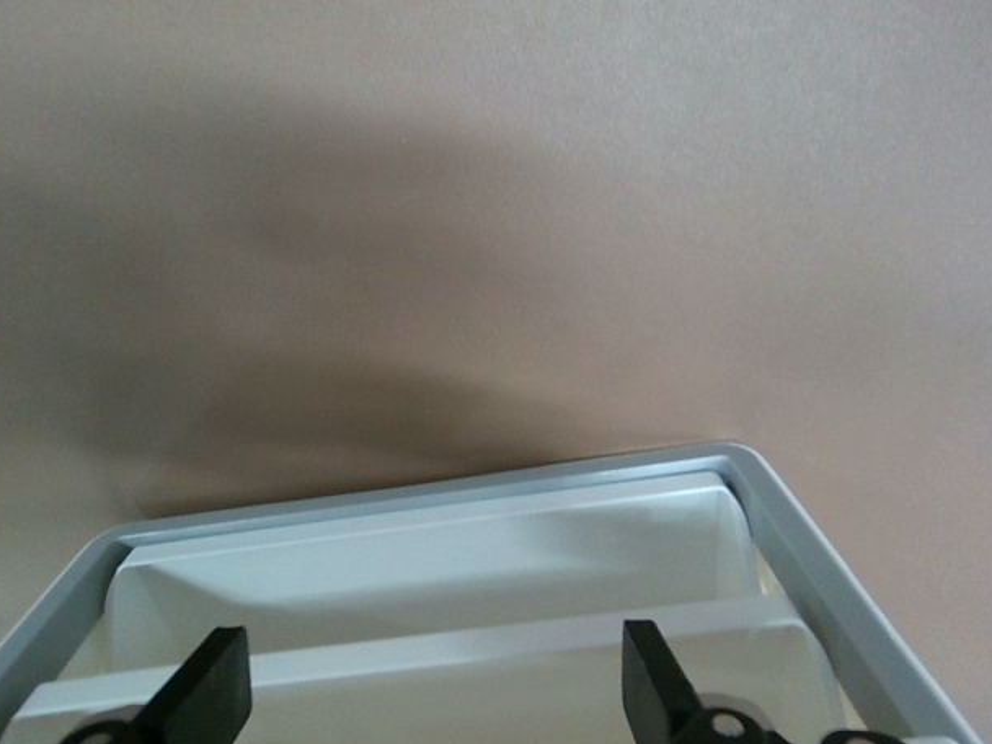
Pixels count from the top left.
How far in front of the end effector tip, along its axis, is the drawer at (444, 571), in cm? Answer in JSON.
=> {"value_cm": 9.6}
